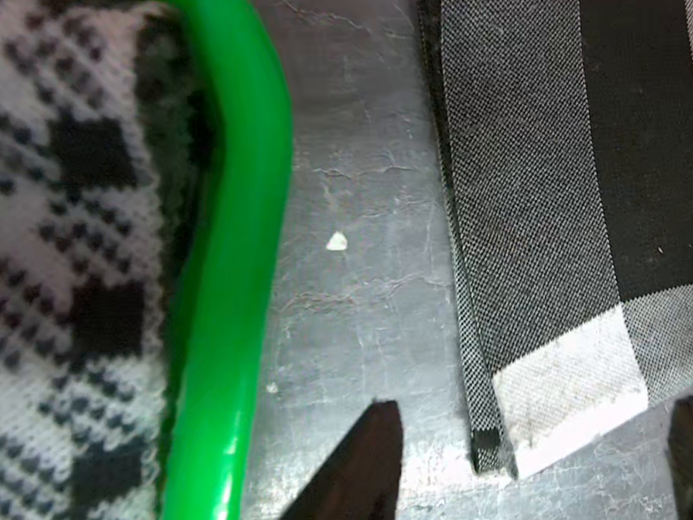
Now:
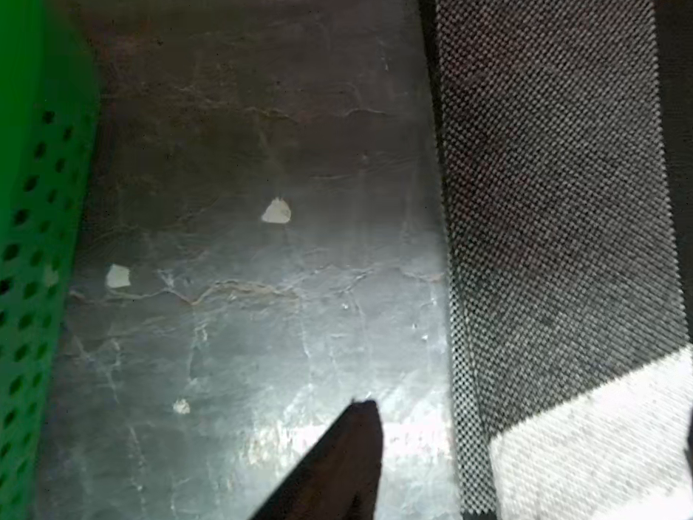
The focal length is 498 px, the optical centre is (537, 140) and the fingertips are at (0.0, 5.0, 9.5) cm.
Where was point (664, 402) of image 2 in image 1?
[606, 342]
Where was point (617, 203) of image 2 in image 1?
[568, 209]
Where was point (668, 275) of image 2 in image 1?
[604, 256]
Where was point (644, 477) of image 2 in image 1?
[596, 392]
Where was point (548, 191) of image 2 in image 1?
[522, 203]
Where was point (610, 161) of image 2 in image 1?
[562, 181]
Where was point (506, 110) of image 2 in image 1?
[493, 149]
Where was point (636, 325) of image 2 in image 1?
[585, 291]
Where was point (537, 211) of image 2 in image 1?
[515, 217]
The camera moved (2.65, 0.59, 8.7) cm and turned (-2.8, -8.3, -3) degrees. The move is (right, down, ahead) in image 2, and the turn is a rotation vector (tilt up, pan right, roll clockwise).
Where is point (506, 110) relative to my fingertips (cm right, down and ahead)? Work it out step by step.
In image 1: (493, 149)
Lens distortion: small
Corrected for the turn = (493, 149) rotated by (2.8, 8.3, 3) degrees = (565, 124)
Parallax in x = 565 - 506 = 59 px
Pixels from centre = 565 - 537 = 28 px
Depth = (focal length · move right - pixels from centre · move ahead) / parallax = (498 · 2.65 - 28 · 8.7) / 59 = (1319.7 - 243.6) / 59 = 1076.1 / 59 = 18.2 cm
Right of the camera = (x - centre x) · depth / focal length = (506 - 537) · 18.2 / 498 = -1.1 cm
Down from the camera = (y - centre y) · depth / focal length = (110 - 140) · 18.2 / 498 = -1.1 cm
From the fingertips = (right, down, depth) - fingertips = (-1.1, -1.1, 18.2) - (0.0, 5.0, 9.5) = (-1.1, -6.1, 8.7) cm
Between the fingers? no
